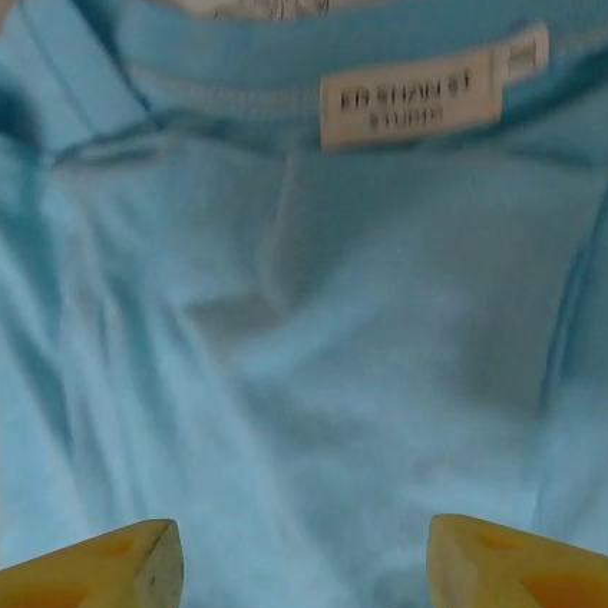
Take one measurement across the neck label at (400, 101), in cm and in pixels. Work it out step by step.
Physical size ~ 5.0 cm
Edge pixels: (320, 121), (544, 66)
Apparent size = sqrt((544 - 320)**2 + (121 - 66)**2) = 231 px
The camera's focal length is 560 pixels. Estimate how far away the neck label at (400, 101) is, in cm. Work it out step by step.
Distance = focal length * physical size / apparent size = 560 * 5.0 / 231 = 12.1 cm
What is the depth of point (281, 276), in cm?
13.6
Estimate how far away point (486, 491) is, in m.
0.125
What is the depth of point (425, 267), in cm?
12.5
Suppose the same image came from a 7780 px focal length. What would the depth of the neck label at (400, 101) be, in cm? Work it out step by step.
Distance = focal length * physical size / apparent size = 7780 * 5.0 / 231 = 168.4 cm
